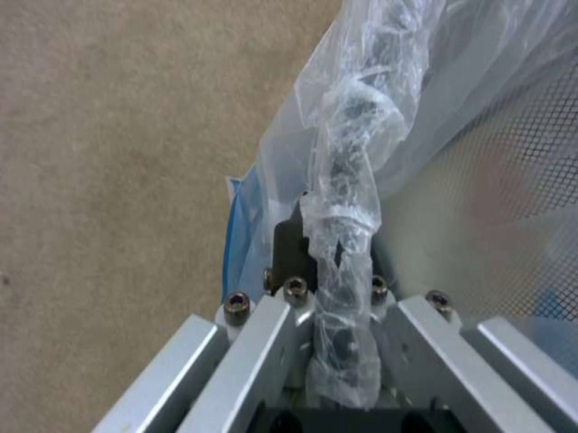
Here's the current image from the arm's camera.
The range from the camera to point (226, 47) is 17.8 inches.
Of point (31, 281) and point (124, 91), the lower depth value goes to point (31, 281).
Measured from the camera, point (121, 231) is 13.3 inches away.
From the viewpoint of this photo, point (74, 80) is 14.0 inches away.
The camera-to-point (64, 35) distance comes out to 14.4 inches.
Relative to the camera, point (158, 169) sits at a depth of 14.5 inches.
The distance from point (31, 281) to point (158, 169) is 6.1 inches.
